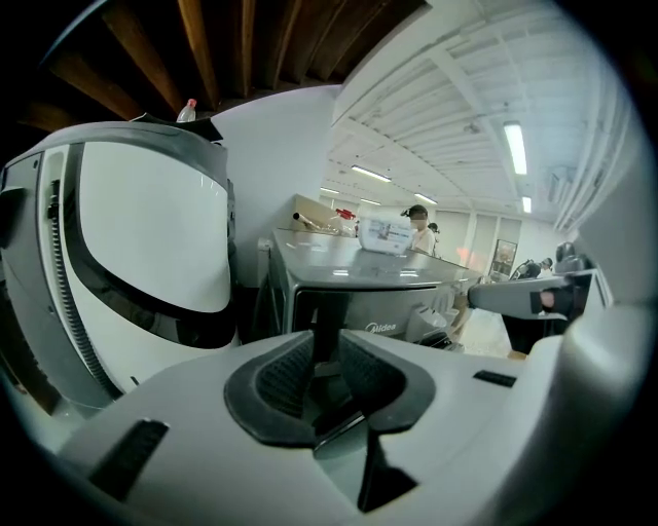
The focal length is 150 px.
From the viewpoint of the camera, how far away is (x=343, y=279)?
0.536 ft

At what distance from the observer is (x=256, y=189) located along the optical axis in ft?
4.028

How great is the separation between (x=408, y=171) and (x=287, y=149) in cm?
328.0

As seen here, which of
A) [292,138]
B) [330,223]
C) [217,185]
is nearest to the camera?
[217,185]

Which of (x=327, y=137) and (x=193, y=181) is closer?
(x=193, y=181)

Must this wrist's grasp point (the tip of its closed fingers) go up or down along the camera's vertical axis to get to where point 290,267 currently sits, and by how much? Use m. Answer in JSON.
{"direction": "up", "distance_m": 0.044}

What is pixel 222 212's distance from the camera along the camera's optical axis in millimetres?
317

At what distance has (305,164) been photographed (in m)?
1.384

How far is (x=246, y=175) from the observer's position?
1.144 m

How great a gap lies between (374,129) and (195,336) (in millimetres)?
3063

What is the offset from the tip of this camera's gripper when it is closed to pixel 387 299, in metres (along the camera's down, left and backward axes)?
(-0.006, -0.062, -0.062)

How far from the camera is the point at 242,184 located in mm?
1152

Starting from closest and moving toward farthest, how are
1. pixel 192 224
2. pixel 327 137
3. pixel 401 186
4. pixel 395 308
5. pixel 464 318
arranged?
1. pixel 395 308
2. pixel 192 224
3. pixel 464 318
4. pixel 327 137
5. pixel 401 186

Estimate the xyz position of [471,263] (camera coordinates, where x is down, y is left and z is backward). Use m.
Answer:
(0.130, -4.670, -3.972)

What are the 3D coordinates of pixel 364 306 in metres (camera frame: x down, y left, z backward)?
(0.052, -0.040, -0.163)

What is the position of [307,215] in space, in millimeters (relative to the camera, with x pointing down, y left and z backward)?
(-407, 179, -1382)

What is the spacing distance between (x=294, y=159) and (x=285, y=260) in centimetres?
148.7

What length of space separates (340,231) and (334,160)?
10.881 feet

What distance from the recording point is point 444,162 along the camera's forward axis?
7.801 feet

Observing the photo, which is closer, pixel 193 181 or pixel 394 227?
pixel 193 181

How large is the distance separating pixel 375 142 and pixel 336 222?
2397 millimetres

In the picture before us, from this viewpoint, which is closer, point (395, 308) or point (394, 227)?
point (395, 308)

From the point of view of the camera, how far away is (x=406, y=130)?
1.834 m

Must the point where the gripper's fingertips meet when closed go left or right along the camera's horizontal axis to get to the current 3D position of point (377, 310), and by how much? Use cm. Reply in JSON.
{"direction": "right", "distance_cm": 5.1}

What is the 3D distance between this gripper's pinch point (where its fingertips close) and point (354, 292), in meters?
0.053

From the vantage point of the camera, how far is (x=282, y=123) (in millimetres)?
1115

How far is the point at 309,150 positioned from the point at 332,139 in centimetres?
165.0
